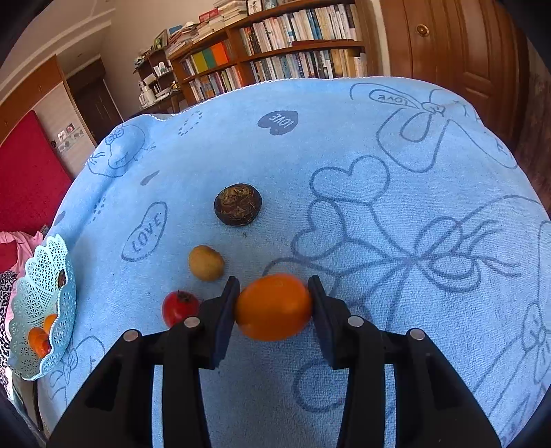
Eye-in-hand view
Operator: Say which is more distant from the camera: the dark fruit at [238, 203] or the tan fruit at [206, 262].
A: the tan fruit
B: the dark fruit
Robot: B
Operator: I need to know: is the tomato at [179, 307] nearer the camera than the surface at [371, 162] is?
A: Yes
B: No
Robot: A
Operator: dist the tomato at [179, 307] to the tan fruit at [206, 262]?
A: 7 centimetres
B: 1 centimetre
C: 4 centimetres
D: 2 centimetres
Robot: C
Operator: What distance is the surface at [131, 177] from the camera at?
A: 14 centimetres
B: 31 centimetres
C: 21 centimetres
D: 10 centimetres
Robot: B
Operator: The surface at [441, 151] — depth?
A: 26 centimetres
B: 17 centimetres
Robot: B
